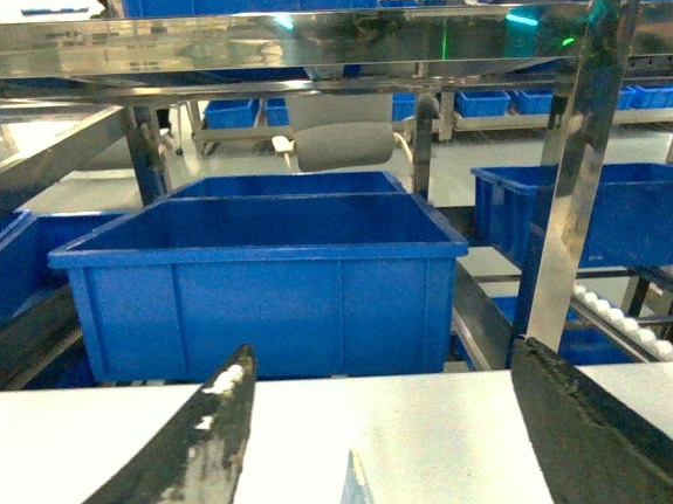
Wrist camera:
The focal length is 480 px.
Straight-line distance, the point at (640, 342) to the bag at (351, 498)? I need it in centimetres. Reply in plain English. I get 56.4 cm.
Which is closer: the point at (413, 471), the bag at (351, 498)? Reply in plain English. That's the bag at (351, 498).
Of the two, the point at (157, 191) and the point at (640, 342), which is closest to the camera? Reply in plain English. The point at (640, 342), by the look of it.
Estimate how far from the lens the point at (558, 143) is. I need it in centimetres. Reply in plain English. It's roughly 39.2 cm from the lens.
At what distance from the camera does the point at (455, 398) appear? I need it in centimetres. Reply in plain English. Its depth is about 46.3 cm.
